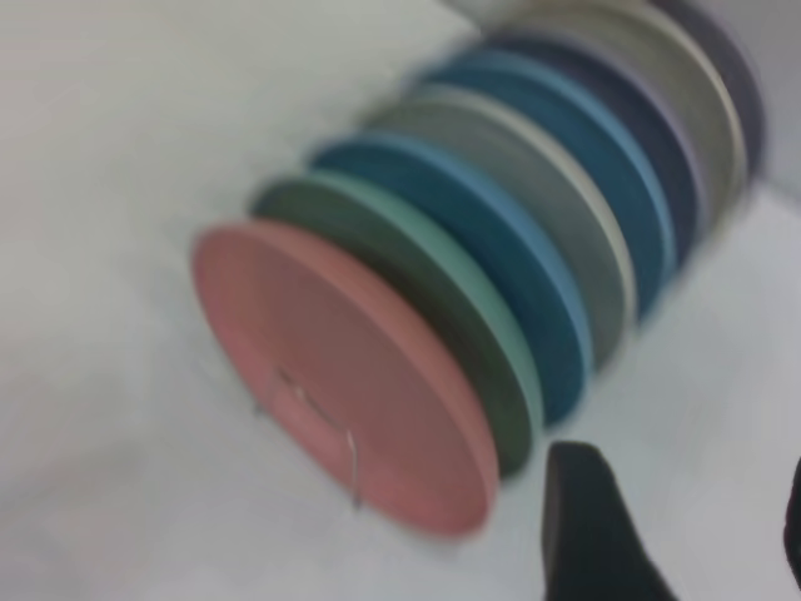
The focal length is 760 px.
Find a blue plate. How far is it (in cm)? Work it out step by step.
Position in the image: (488, 222)
Opposite edges: (371, 134), (588, 373)
Apparent span = √((588 - 371)² + (373 - 134)²) = 323 px
Real span ≈ 14.6 cm
Depth = focal length · real span / apparent span = 760 · 14.6 / 323 = 34.4 cm
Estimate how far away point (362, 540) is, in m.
0.450
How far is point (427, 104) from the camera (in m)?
0.363
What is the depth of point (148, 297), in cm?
50.1
